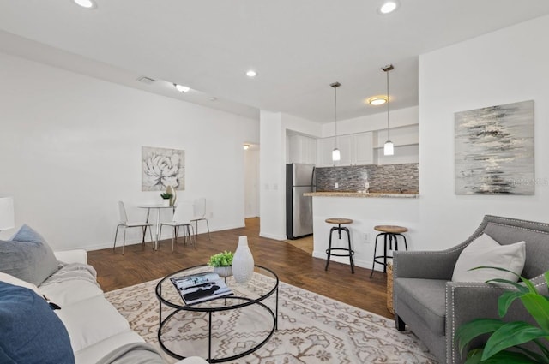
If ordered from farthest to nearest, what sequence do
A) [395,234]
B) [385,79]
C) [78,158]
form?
[78,158] → [385,79] → [395,234]

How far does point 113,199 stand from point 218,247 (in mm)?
2114

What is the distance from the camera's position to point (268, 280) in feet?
6.73

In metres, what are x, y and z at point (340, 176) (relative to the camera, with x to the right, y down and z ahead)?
(1.63, -0.13, 6.20)

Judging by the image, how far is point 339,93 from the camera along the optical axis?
4227mm

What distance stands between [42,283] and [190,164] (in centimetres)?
424

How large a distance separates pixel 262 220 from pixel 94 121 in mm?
3666

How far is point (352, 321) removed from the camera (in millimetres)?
2090

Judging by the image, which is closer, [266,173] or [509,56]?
[509,56]

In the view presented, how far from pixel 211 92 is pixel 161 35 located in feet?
5.06

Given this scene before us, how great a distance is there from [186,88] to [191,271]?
3.74 meters

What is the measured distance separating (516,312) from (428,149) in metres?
1.92

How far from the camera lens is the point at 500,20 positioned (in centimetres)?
231

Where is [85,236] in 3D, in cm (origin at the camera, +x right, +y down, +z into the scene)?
(-324, 94, 435)

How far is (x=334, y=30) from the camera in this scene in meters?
2.46

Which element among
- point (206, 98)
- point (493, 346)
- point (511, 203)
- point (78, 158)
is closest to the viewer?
point (493, 346)

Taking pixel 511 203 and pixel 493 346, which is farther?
pixel 511 203

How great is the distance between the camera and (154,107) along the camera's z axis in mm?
5191

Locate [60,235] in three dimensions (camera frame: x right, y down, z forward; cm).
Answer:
(-345, 87, 409)

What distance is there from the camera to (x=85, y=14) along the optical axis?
2.20m

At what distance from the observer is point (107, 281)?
299 cm

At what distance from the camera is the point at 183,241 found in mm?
5113

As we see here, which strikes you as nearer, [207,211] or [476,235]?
[476,235]
